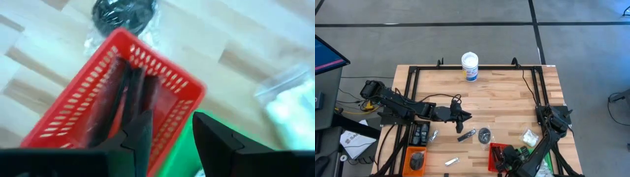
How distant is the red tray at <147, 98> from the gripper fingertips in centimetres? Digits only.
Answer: 7.9
